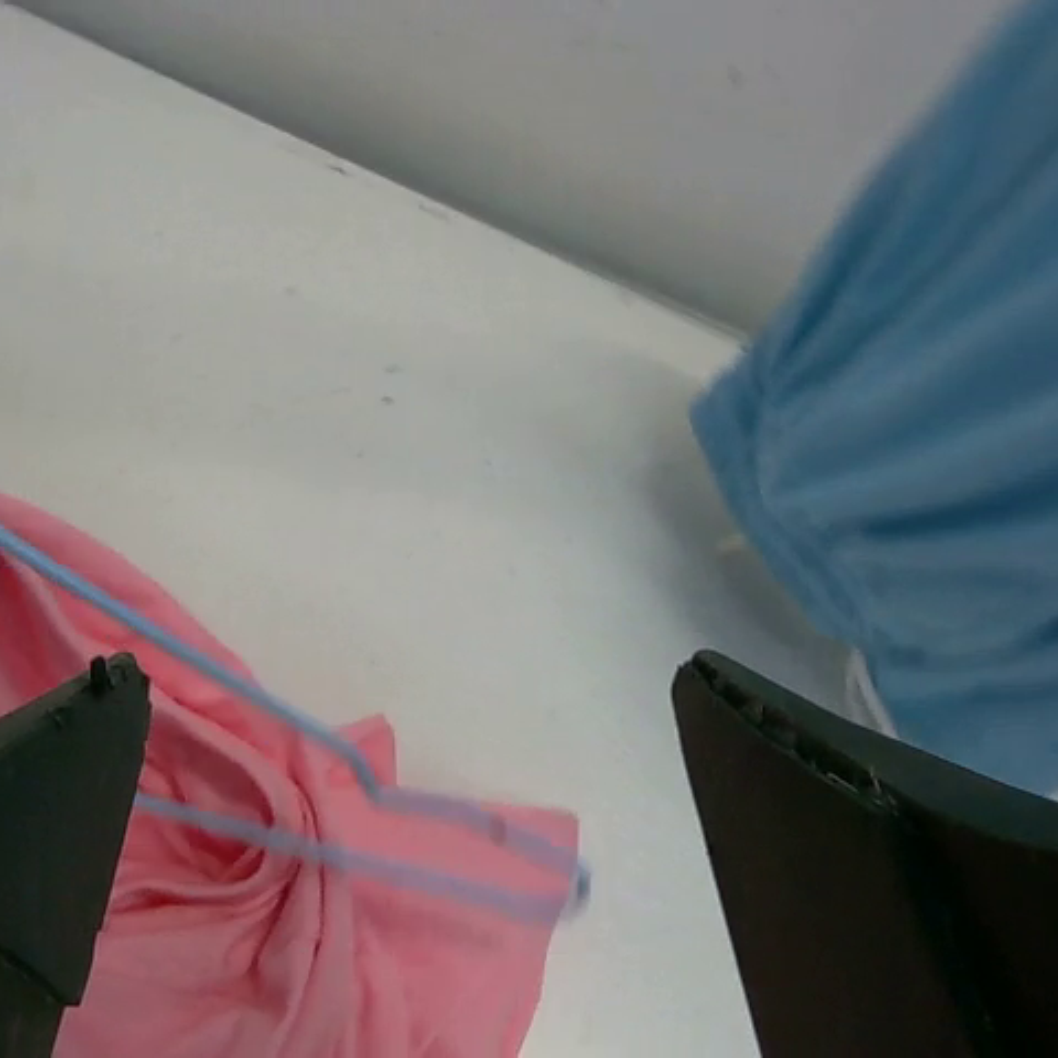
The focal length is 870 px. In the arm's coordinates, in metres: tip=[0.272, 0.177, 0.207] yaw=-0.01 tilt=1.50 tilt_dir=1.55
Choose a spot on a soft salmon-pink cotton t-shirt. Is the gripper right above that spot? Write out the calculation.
Soft salmon-pink cotton t-shirt: pixel (236, 948)
Spot straight below the gripper: (319, 919)
Gap right in the picture ≈ -0.024 m
Gap up in the picture ≈ -0.006 m
Picture right, in the arm's axes = (cos(yaw), sin(yaw)) = (cos(-0.01), sin(-0.01)) = (1.000, -0.010)
Picture up, in the arm's axes = (-sin(yaw), cos(yaw)) = (0.010, 1.000)
Move = gap right × picture right + gap up × picture up = -0.024 × (1.000, -0.010) + (-0.006) × (0.010, 1.000) = (-0.024, -0.006) m
Goal = tip + move = (0.272, 0.177) + (-0.024, -0.006) = (0.248, 0.171) m
Distance to move = √((-0.024)² + (-0.006)²) = 0.025 m
Lined up (within 0.02 m)? 0.025 ≥ 0.02, so no
